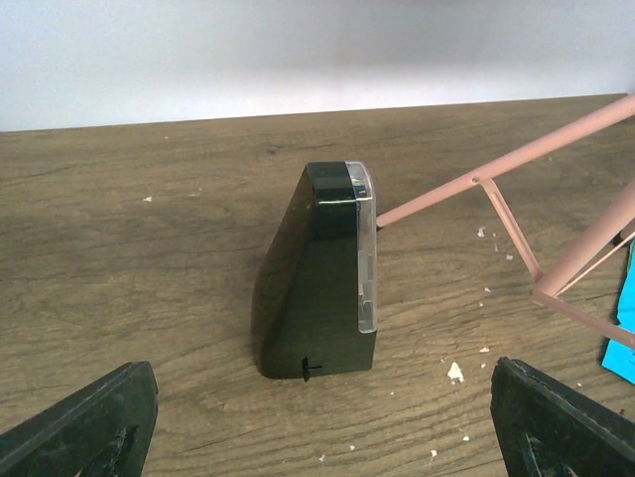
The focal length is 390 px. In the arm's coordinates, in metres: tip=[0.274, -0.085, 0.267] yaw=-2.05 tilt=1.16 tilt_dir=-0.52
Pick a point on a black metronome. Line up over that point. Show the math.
Black metronome: pixel (314, 327)
Where the gripper would land: below the image
Error right in the image ≈ 0.006 m
Error up in the image ≈ 0.109 m
Image right, in the arm's axes = (cos(yaw), sin(yaw)) = (cos(-2.05), sin(-2.05)) = (-0.461, -0.887)
Image up, in the arm's axes = (-sin(yaw), cos(yaw)) = (0.887, -0.461)
Move = error right × image right + error up × image up = 0.006 × (-0.461, -0.887) + 0.109 × (0.887, -0.461) = (0.094, -0.056) m
Target = tip + move = (0.274, -0.085) + (0.094, -0.056) = (0.368, -0.141) m
Length of the move = √(0.094² + (-0.056)²) = 0.109 m
Lined up before the move (within 0.02 m)? 0.109 ≥ 0.02, so no
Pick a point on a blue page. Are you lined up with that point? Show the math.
Blue page: pixel (618, 362)
Where the gripper would land: below the image
Error right in the image ≈ 0.319 m
Error up in the image ≈ 0.125 m
Image right, in the arm's axes = (cos(yaw), sin(yaw)) = (cos(-2.05), sin(-2.05)) = (-0.461, -0.887)
Image up, in the arm's axes = (-sin(yaw), cos(yaw)) = (0.887, -0.461)
Move = error right × image right + error up × image up = 0.319 × (-0.461, -0.887) + 0.125 × (0.887, -0.461) = (-0.036, -0.341) m
Target = tip + move = (0.274, -0.085) + (-0.036, -0.341) = (0.238, -0.426) m
Length of the move = √((-0.036)² + (-0.341)²) = 0.343 m
Lined up (within 0.02 m)? 0.343 ≥ 0.02, so no
